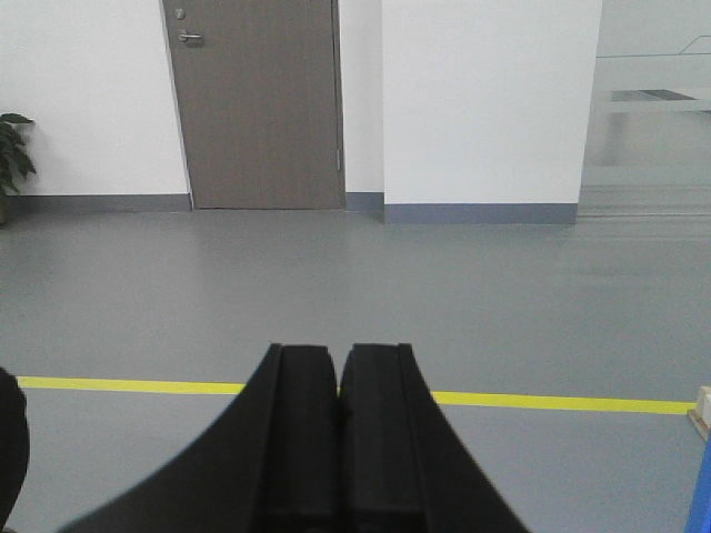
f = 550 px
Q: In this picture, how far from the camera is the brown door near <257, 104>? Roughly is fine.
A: 117 inches
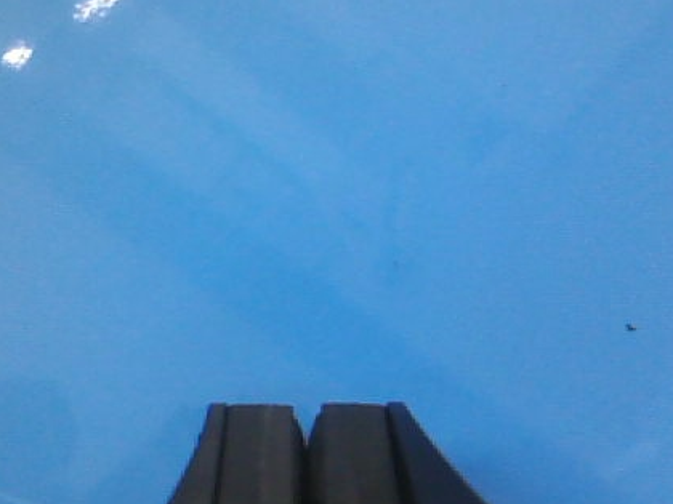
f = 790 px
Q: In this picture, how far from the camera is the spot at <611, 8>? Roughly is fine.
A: 9 inches
